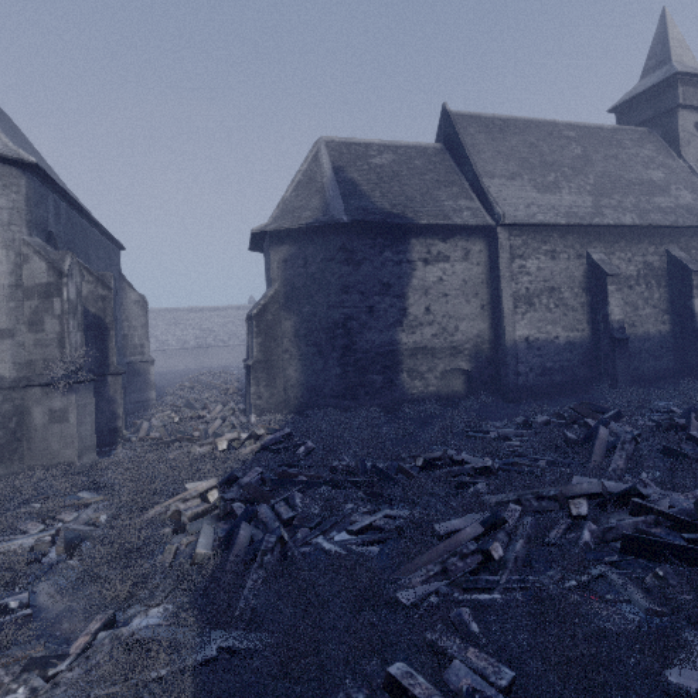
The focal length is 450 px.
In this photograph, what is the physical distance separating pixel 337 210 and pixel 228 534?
488 inches

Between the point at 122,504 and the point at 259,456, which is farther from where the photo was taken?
the point at 259,456

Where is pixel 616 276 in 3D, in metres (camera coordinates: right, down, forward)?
(10.62, -2.89, 17.44)

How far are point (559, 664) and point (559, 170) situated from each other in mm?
20969

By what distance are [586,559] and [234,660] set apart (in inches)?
152

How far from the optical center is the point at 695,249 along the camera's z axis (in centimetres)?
1971

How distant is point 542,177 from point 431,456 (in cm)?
1560

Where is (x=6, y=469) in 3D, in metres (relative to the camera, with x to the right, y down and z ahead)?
(-7.70, 2.67, 10.68)

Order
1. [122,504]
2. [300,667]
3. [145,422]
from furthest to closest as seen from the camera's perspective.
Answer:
1. [145,422]
2. [122,504]
3. [300,667]

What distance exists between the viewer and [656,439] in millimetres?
9765

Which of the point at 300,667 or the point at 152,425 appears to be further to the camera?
the point at 152,425

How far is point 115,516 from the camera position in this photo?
7.51 m

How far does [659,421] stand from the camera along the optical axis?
10.4m

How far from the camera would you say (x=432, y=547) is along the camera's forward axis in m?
5.71

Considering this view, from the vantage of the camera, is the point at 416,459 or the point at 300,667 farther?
the point at 416,459

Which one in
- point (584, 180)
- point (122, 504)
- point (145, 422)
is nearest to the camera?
point (122, 504)

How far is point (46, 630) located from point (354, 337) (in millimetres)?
12253

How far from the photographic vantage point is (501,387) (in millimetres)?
17829

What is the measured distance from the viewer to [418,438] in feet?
41.5

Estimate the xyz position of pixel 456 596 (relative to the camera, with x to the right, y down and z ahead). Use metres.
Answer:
(1.14, 2.57, 4.88)

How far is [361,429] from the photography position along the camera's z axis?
12.8 metres

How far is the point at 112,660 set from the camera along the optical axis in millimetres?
4154

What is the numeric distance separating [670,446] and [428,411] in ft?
26.1
